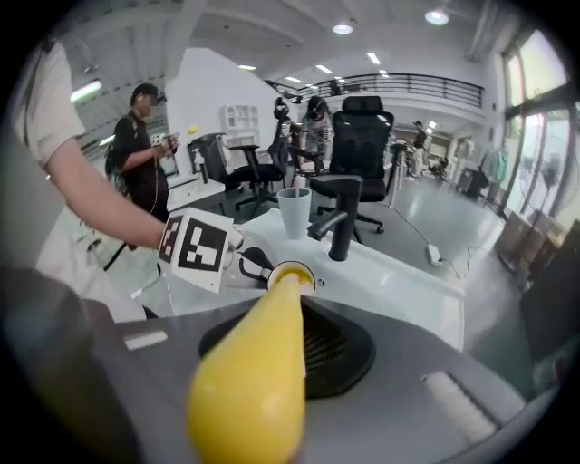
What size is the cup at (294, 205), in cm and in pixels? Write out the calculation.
Physical size: about 12.8 cm
Opposite edges: (294, 188), (294, 238)
Apparent size = 238 - 188 = 50 px
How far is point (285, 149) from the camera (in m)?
1.40
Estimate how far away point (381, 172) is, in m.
0.92
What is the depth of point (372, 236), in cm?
110.2
